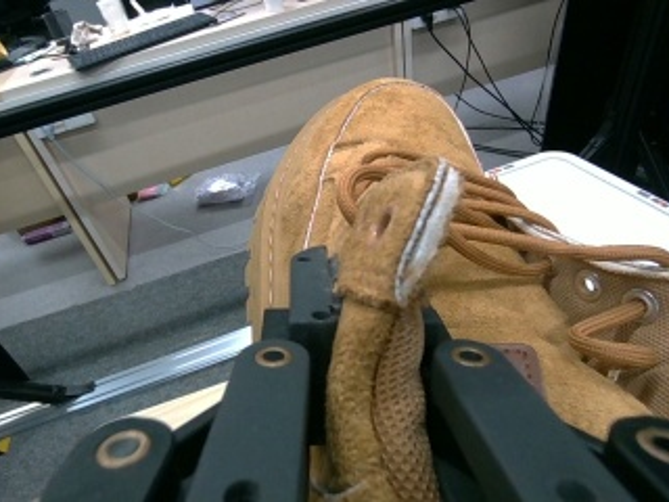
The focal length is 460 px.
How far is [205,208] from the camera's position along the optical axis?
6.736 feet

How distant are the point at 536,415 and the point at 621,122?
1533 mm

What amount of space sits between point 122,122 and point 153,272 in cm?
59.7

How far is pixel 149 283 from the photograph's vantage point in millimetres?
1678

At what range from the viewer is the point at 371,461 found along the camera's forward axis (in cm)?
7.0

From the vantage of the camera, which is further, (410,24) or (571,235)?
(410,24)

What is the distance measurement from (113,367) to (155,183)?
25.03 inches

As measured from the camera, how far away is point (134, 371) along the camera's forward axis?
134.3cm

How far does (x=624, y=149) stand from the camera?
1368 millimetres

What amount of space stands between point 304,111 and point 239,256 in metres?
0.586

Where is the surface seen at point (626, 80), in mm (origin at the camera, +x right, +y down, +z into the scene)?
(778, -456, 1254)

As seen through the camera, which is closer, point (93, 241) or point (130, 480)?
point (130, 480)

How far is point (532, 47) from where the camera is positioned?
1697 mm

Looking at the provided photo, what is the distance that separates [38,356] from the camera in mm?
1471

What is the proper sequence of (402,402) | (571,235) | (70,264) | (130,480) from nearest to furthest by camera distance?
(130,480) < (402,402) < (571,235) < (70,264)

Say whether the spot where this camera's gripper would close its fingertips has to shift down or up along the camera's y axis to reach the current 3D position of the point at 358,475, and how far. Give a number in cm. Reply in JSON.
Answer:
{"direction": "down", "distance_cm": 2.7}

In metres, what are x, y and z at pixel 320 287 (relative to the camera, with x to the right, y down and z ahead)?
(-0.003, 0.007, 0.091)

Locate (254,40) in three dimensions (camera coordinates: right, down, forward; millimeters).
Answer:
(-161, -419, 892)

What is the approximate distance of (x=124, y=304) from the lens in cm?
160.8

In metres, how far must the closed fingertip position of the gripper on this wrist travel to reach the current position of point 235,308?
1.446

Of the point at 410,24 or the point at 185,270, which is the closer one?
the point at 410,24

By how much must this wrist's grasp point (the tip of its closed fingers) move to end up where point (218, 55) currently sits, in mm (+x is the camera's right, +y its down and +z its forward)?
(-233, -394, 767)

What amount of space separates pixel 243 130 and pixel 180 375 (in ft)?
2.731

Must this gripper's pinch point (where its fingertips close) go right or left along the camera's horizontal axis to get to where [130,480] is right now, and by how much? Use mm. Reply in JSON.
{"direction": "left", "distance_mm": 26}

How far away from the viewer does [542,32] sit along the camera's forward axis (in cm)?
167.3

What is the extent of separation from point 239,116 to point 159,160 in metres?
0.312

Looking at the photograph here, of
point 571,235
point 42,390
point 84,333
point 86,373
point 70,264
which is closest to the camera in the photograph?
point 571,235
